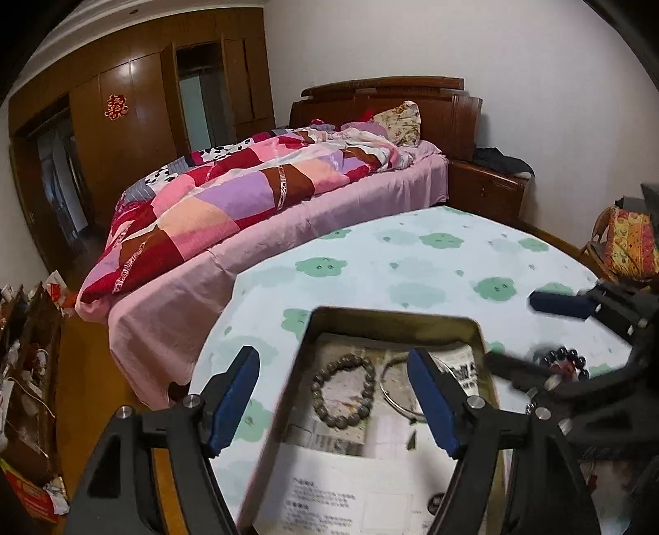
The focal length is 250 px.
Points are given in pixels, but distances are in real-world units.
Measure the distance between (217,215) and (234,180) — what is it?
0.181 m

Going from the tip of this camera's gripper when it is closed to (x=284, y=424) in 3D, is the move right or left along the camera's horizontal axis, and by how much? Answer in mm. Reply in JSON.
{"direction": "left", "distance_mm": 35}

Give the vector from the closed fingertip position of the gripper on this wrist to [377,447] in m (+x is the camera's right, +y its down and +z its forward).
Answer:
(0.033, 0.085, 0.025)

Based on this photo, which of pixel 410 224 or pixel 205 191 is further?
pixel 205 191

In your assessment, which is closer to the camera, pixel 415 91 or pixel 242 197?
pixel 242 197

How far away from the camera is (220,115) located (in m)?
2.535

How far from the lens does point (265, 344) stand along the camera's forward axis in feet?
0.781

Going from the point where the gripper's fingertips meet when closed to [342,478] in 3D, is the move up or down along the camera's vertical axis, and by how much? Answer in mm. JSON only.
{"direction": "down", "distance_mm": 99}

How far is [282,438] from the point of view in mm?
161

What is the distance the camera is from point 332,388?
0.199 metres

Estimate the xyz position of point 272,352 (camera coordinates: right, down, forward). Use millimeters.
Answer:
(-57, 65, 230)

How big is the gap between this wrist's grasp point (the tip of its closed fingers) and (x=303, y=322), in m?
0.131

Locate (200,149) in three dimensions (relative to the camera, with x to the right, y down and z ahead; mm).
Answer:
(-1958, -2000, 3018)

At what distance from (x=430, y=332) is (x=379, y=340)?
4.8 centimetres

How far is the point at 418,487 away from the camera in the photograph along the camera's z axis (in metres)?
0.125

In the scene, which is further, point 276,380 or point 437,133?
point 437,133

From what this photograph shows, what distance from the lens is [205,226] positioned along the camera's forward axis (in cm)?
68.7

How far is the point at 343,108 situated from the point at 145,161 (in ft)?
7.282

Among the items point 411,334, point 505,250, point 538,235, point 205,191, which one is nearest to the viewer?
point 411,334

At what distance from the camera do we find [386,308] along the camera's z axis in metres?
0.271

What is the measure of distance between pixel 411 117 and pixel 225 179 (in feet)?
4.379

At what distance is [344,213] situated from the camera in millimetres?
956

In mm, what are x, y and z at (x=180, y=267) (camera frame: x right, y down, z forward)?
(-437, -47, 637)

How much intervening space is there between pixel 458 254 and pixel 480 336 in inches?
7.30

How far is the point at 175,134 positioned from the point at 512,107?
3.242 m

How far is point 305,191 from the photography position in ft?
2.960

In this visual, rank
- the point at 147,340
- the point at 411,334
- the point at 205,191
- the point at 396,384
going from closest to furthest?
the point at 396,384
the point at 411,334
the point at 147,340
the point at 205,191
